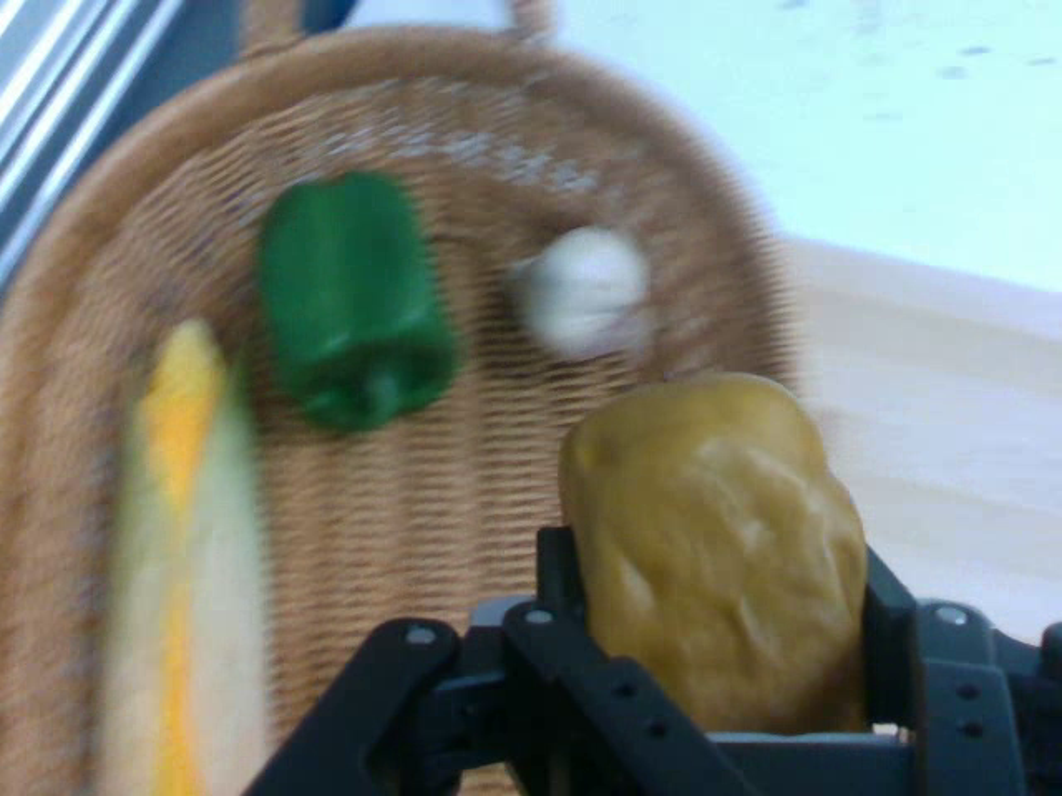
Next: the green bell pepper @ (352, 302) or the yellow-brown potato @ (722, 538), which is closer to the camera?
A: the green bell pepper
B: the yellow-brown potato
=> B: the yellow-brown potato
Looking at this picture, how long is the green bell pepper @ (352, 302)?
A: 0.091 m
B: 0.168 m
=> A: 0.091 m
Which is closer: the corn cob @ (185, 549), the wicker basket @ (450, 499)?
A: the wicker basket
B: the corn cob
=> B: the corn cob
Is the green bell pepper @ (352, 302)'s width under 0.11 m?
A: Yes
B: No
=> A: Yes
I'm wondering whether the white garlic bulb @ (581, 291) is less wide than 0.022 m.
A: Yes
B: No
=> B: No
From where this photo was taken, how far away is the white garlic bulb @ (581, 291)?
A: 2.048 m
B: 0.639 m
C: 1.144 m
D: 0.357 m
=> D: 0.357 m
